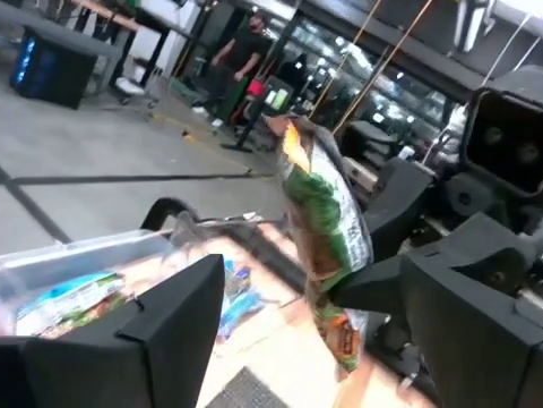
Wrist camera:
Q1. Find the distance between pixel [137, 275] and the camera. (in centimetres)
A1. Approximately 46.4 centimetres.

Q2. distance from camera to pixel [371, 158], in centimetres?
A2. Estimated at 23.5 centimetres.

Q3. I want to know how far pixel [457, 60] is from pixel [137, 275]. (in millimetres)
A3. I'd say 4385 millimetres.

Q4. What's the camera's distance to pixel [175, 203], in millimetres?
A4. Roughly 626 millimetres from the viewpoint.

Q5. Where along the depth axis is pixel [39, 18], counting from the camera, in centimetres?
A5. 299.5 centimetres.

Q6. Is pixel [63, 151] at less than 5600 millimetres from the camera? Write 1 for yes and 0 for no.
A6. 1

